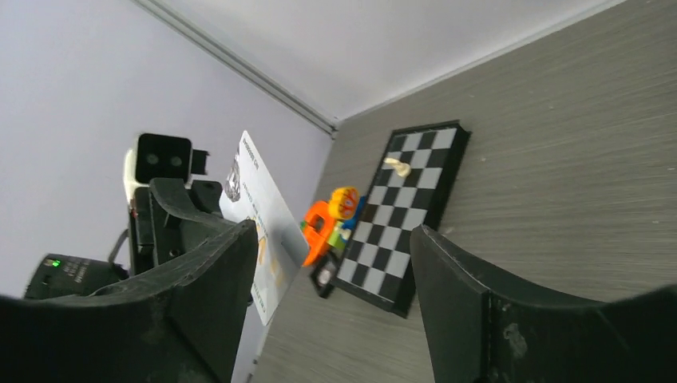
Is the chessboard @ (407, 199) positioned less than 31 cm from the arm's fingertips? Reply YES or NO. NO.
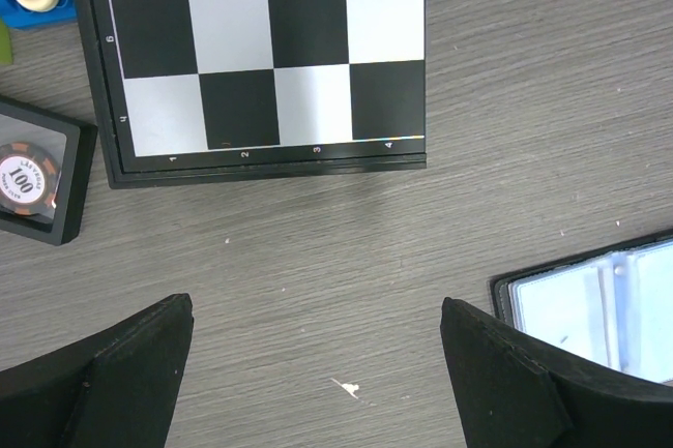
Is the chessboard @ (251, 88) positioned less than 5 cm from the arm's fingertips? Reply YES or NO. NO.
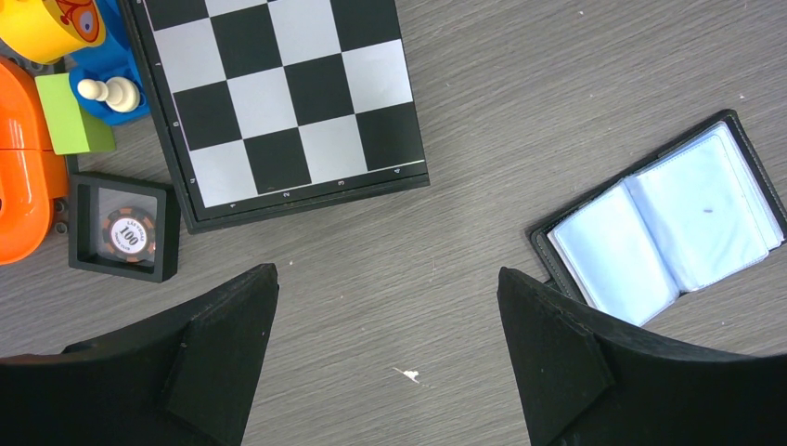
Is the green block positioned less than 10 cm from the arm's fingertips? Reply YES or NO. NO.
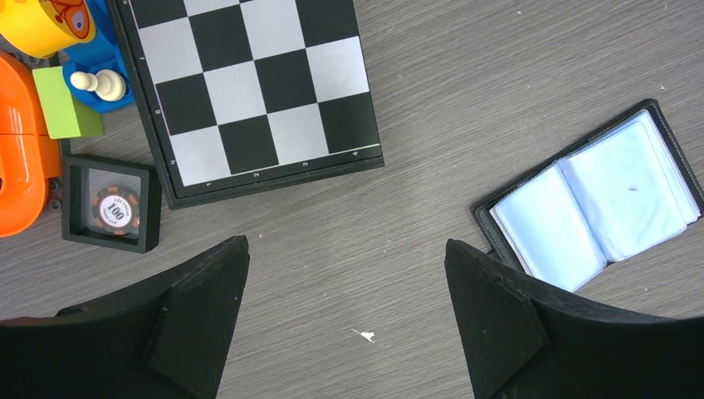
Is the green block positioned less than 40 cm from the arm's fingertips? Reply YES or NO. YES.
